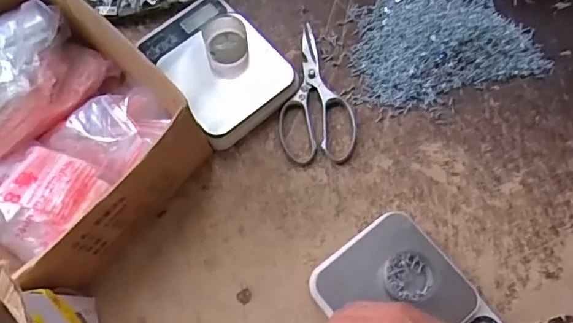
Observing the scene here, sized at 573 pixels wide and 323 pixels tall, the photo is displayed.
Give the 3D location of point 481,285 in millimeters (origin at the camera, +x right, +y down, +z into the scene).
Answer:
(225, 144, 563)

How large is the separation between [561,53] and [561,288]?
316mm

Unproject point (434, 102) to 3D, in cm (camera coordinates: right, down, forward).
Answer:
(19.4, -7.7, 63.9)

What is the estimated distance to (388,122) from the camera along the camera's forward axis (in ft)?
2.085

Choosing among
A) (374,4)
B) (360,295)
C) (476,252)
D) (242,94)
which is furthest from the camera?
(374,4)

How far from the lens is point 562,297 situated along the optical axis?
1.834 ft

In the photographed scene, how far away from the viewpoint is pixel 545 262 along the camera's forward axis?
56.9 centimetres

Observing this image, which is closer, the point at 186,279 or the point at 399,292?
the point at 399,292

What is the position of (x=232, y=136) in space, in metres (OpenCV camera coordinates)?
(-0.069, -0.032, 0.621)

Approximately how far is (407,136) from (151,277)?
362mm

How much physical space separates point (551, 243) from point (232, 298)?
0.381 metres

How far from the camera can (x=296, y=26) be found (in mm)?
694

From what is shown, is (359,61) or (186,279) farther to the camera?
(359,61)

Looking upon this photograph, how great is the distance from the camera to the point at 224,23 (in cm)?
63.4

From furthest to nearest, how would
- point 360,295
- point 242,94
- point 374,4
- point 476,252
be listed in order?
point 374,4, point 242,94, point 476,252, point 360,295

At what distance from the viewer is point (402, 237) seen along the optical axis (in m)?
0.536

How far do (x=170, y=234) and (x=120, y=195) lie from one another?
0.116 metres

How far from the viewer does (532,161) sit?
60.8cm

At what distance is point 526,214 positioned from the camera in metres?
0.587

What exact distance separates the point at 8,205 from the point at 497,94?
0.608 meters

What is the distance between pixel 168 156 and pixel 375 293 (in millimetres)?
265

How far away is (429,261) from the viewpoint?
0.528 meters

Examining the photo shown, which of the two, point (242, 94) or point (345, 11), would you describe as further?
point (345, 11)
